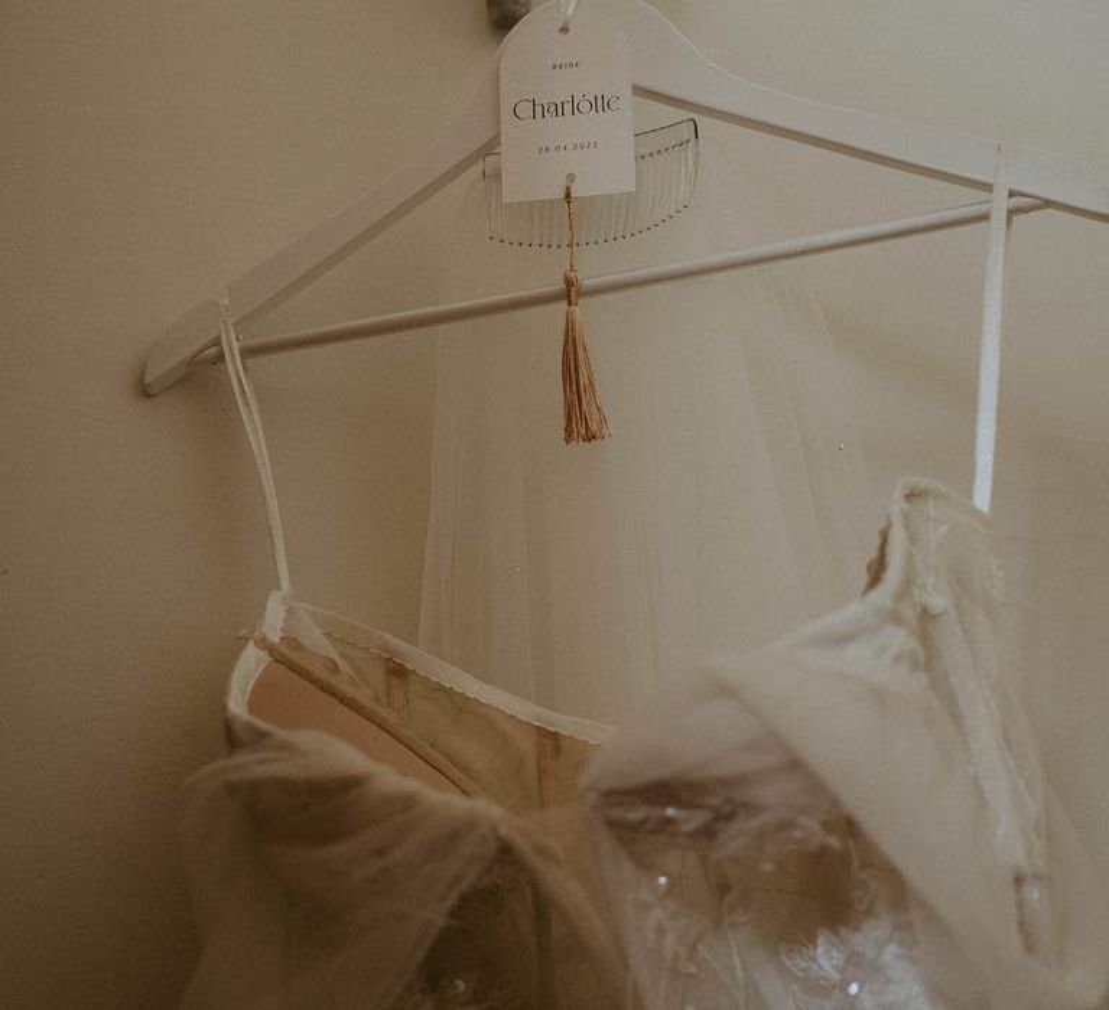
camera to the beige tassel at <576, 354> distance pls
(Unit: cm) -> 64
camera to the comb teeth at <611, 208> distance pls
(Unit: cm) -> 71
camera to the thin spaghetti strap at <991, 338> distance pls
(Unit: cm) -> 57
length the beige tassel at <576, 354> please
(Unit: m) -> 0.11
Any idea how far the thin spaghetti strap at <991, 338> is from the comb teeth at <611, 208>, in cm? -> 21
